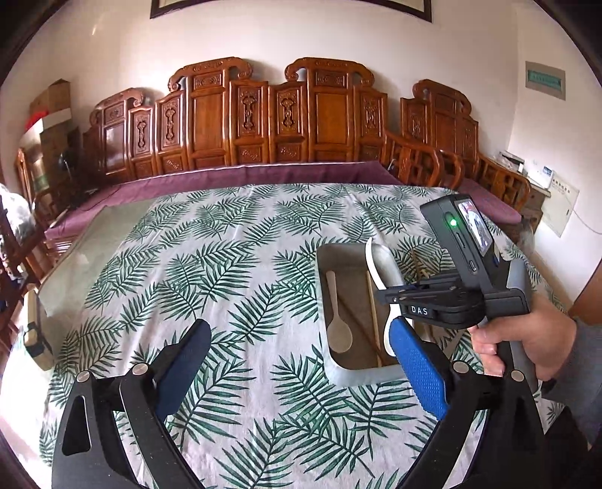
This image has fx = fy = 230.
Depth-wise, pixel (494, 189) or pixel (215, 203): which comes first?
Pixel (215, 203)
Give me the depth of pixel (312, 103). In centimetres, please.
Roughly 109.4cm
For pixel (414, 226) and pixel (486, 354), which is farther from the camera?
Pixel (414, 226)
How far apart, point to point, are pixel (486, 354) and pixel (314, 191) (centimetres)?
Roughly 58.2cm
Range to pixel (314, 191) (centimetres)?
Roughly 64.5cm
